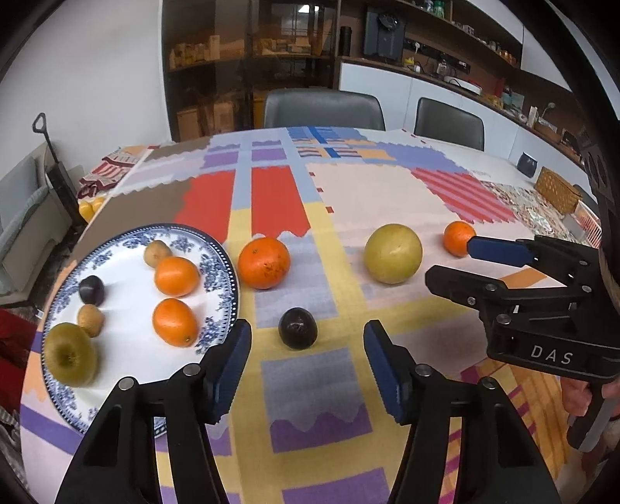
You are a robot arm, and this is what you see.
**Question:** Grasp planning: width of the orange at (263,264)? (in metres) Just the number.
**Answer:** 0.038

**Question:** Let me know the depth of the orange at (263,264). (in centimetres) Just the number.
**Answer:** 16.7

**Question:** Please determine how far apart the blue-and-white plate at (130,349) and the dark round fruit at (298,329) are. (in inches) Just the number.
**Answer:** 5.1

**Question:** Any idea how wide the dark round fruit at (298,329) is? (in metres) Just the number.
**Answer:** 0.024

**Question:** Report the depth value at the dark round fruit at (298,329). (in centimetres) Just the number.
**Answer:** 14.3

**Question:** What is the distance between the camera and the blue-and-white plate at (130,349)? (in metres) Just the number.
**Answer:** 0.134

